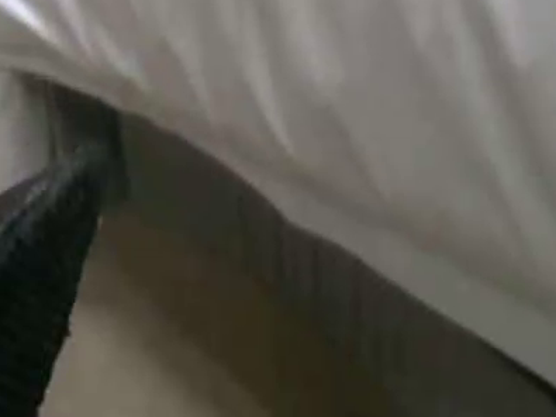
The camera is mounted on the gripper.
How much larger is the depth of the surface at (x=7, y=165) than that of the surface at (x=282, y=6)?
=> About 45.7 centimetres.
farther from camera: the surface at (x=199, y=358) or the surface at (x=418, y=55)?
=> The surface at (x=199, y=358).
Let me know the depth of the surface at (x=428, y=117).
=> About 46.1 centimetres.
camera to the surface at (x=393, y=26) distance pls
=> About 46.1 centimetres.
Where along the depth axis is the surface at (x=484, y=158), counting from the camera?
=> About 43.8 centimetres.
